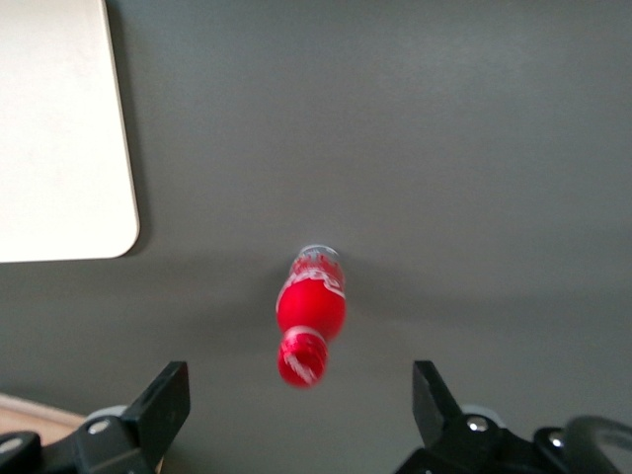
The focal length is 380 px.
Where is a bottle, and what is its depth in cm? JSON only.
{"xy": [310, 303], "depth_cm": 24.9}
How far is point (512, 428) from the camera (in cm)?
40.4
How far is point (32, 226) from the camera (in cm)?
36.9
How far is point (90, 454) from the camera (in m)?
0.09
